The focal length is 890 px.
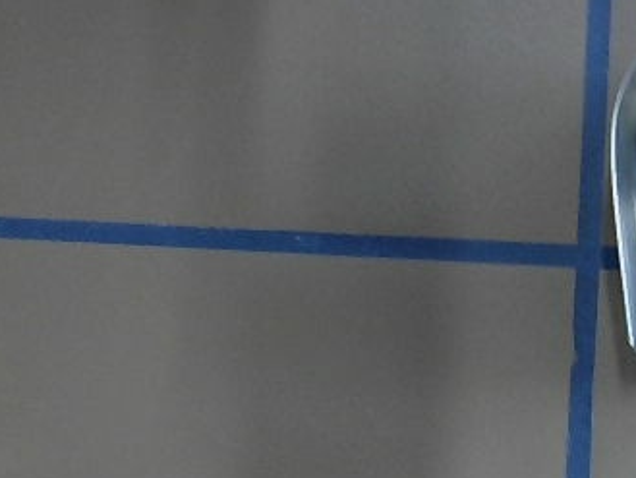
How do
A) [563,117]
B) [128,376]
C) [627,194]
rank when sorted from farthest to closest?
1. [128,376]
2. [563,117]
3. [627,194]

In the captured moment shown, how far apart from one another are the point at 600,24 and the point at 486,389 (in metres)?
0.167

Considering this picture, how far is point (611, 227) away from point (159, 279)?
0.663ft

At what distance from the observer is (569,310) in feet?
1.228

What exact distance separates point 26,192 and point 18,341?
0.226ft

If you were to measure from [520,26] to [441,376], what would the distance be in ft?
0.518

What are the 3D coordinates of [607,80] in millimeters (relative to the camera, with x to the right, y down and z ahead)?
(126, -69, 381)

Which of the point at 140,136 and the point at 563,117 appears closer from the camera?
the point at 563,117

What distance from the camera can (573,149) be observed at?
38.1cm

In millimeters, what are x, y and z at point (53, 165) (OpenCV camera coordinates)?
(-122, -34, 428)

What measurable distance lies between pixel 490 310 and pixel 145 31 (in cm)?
20.4

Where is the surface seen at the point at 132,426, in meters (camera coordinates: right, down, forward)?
(-0.083, 0.084, 0.407)

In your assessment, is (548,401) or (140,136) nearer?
(548,401)

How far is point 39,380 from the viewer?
418 millimetres

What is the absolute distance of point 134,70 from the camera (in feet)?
1.396

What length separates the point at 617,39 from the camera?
38.2cm

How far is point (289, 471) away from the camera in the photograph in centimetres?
39.1

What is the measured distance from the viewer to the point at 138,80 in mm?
425

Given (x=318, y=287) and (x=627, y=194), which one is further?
(x=318, y=287)

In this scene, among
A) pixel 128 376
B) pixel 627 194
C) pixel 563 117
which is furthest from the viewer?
pixel 128 376

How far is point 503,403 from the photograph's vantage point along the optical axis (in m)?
0.375

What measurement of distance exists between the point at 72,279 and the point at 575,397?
23.2cm

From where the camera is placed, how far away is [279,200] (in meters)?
0.405
